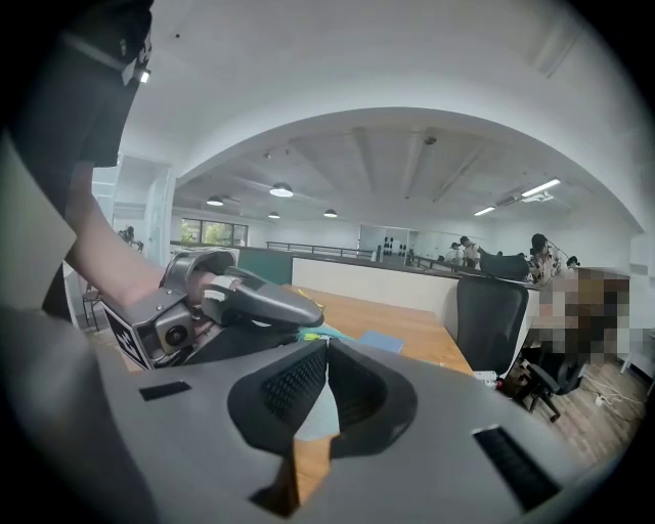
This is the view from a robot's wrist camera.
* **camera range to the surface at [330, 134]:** 8.7 feet.
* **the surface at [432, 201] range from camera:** 15.8 feet.
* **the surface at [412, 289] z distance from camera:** 2.7 feet.
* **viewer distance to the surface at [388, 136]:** 8.2 feet.
